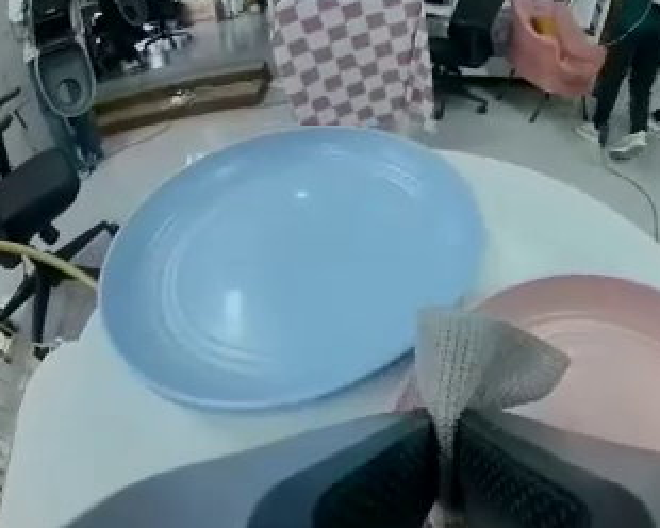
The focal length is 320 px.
the spot at pixel (x=482, y=18) camera range: 149 cm
distance from the spot at pixel (x=271, y=169) to the spot at pixel (x=607, y=196): 169 cm
estimated depth of the blue plate located at (x=288, y=260): 23 cm
straight-line distance the spot at pixel (x=392, y=54) to the spot at pixel (x=399, y=290): 142 cm
